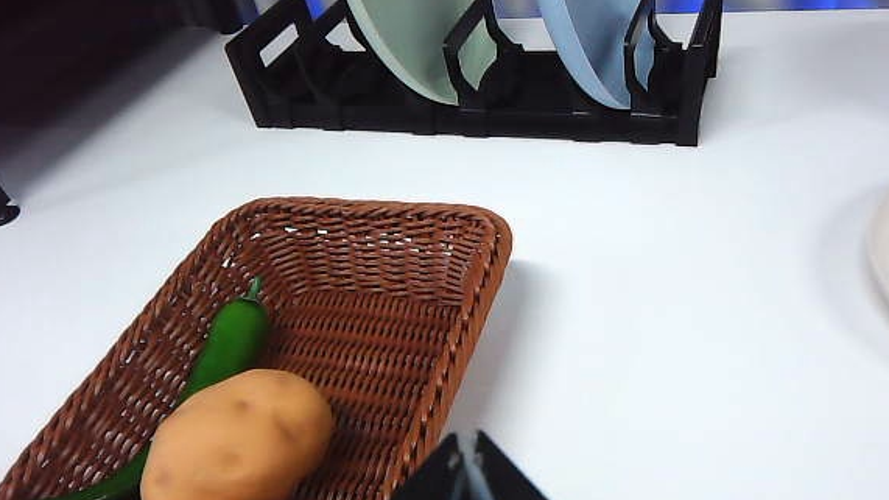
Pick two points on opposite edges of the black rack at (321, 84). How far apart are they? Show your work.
Actual size ~ 11.3 cm
Edge pixels: (474, 2), (480, 135)
Size in pixels = sqrt((480 - 474)**2 + (135 - 2)**2) = 133 px
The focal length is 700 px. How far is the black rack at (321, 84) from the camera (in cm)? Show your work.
Depth = focal length * actual size / size in pixels = 700 * 11.3 / 133 = 59.5 cm
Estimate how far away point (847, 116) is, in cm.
53.4
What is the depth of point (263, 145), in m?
0.656
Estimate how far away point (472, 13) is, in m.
0.599
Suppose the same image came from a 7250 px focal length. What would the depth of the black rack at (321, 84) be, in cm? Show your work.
Depth = focal length * actual size / size in pixels = 7250 * 11.3 / 133 = 616.0 cm
